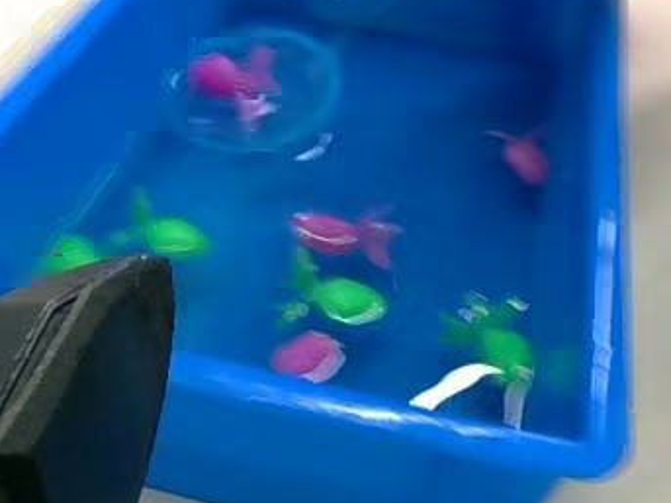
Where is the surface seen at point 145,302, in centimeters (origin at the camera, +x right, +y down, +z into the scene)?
(-2.1, 0.6, 8.8)

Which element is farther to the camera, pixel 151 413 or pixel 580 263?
pixel 580 263

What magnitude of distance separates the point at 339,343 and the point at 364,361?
1.1 cm

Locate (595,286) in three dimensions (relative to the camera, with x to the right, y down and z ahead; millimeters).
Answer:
(73, 10, 213)

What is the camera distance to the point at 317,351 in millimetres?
258

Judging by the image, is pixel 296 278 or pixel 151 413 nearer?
pixel 151 413

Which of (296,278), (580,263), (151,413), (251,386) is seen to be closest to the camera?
(151,413)

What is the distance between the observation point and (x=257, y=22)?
15.86 inches

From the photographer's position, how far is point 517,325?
0.273m

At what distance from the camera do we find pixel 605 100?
0.263 m

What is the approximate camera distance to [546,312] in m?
0.251

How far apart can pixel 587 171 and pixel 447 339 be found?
0.241 ft

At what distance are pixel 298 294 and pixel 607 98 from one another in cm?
12.7

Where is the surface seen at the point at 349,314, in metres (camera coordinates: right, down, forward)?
(0.004, 0.022, 0.267)

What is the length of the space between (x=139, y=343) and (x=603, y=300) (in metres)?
0.157

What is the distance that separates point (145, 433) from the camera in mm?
86

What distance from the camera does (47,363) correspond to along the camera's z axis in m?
0.066

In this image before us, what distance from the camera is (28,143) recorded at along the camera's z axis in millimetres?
256

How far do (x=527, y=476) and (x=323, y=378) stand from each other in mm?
87

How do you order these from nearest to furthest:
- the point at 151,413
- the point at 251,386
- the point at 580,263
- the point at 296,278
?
the point at 151,413, the point at 251,386, the point at 580,263, the point at 296,278

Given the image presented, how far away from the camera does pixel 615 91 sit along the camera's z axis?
0.876 feet

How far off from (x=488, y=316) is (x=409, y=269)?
0.111 ft

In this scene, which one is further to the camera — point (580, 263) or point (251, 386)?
point (580, 263)
